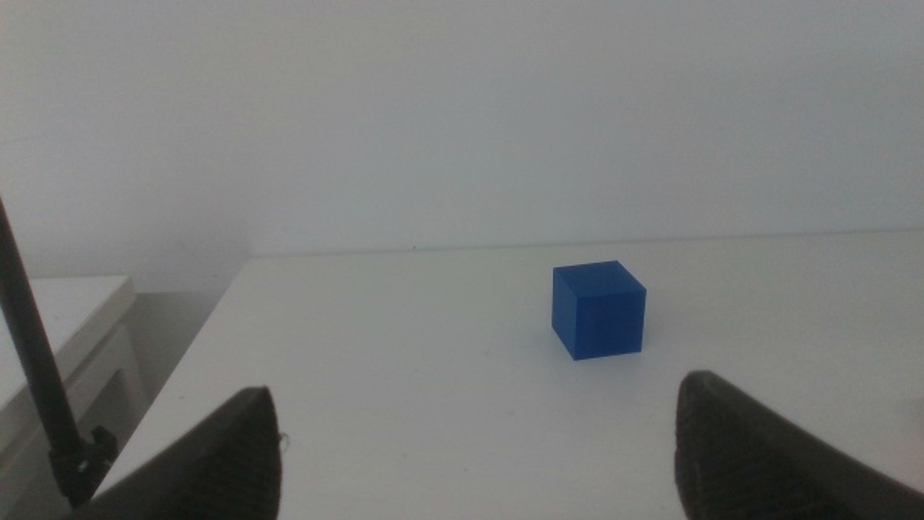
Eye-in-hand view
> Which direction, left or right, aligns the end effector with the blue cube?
right
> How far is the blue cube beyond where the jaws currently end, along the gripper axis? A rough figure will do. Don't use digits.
thirty-one centimetres
